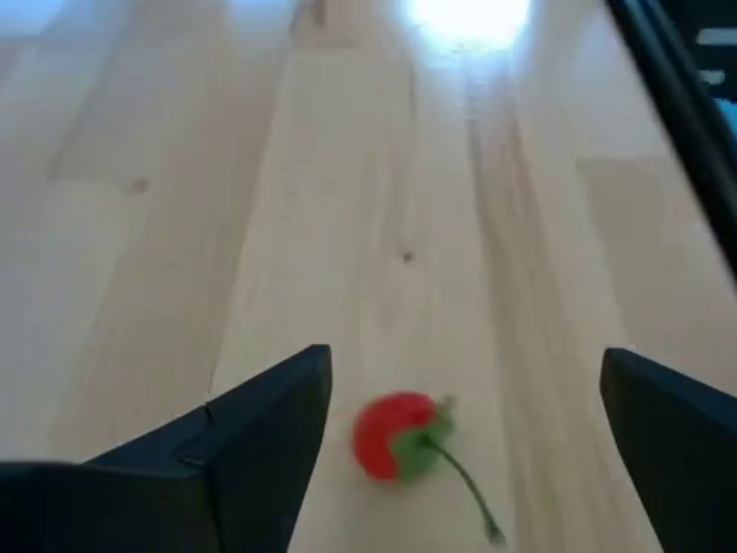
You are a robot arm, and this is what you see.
- Can you tell how far the surface at x=217, y=197 is from the camera, in cm? Tell me briefly.
- The distance from the camera to the surface at x=217, y=197 is 22.3cm.
- Can you tell how far the surface at x=645, y=340 is from the camera, in cm? Tell me briefly.
- The distance from the camera to the surface at x=645, y=340 is 16.4cm.
- Can you tell how far the small red strawberry-like fruit at x=387, y=435 is from the camera, in cm? Tell me briefly.
- The distance from the camera to the small red strawberry-like fruit at x=387, y=435 is 14.3cm.
- Can you tell how far the surface at x=490, y=180 is from the camera, in cm? Tell me briefly.
- The distance from the camera to the surface at x=490, y=180 is 21.5cm.
- Can you tell how far the surface at x=645, y=261 is from the camera, in cm? Tell me briefly.
- The distance from the camera to the surface at x=645, y=261 is 18.3cm.
- Can you tell how far the surface at x=644, y=417 is from the camera, in cm? Tell me briefly.
- The distance from the camera to the surface at x=644, y=417 is 8.4cm.
- Find the real distance, not the image one, between the surface at x=644, y=417 and the surface at x=645, y=261. Answer in cm. Tell me briefly.
- The distance of the surface at x=644, y=417 from the surface at x=645, y=261 is about 11.9cm.
